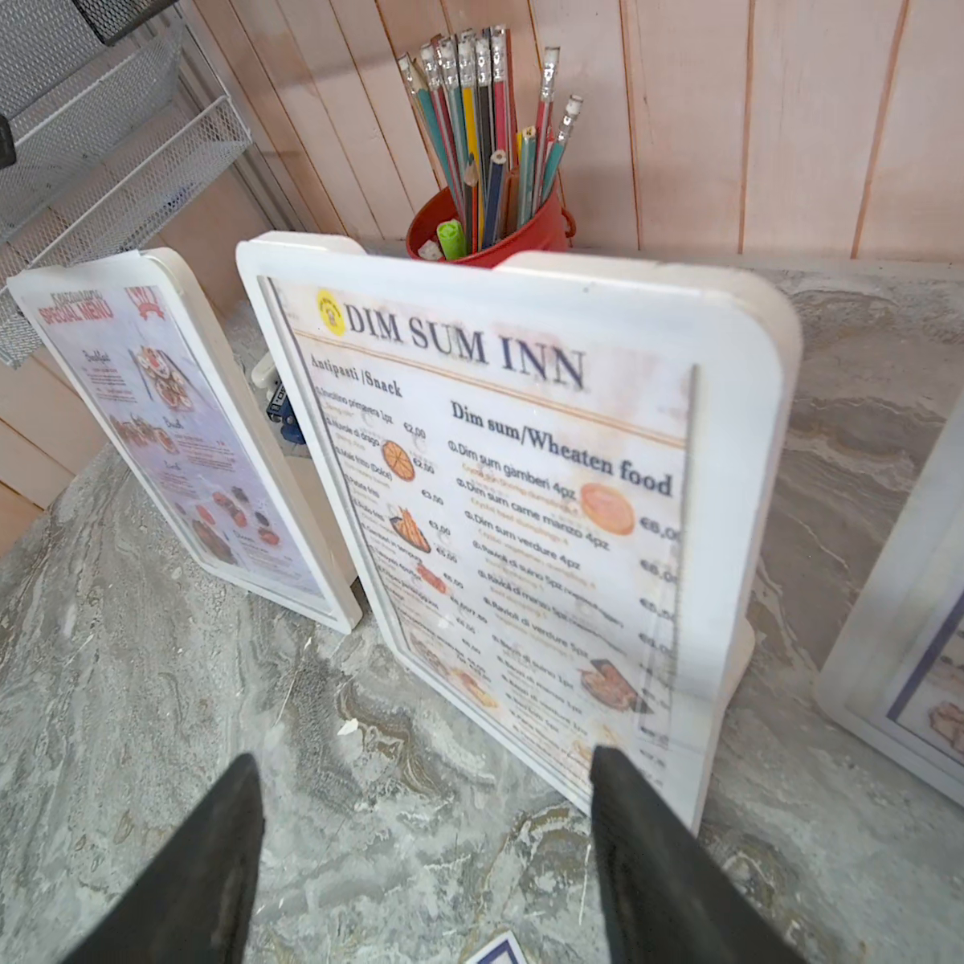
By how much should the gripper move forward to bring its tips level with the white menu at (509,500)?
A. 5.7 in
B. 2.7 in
B
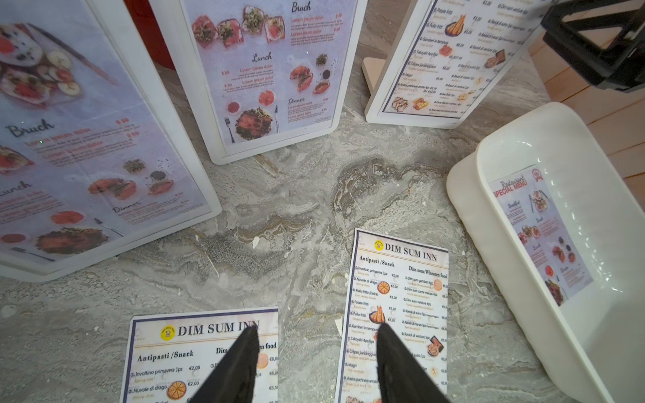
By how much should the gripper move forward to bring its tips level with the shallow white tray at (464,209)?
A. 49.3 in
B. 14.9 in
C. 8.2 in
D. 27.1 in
C
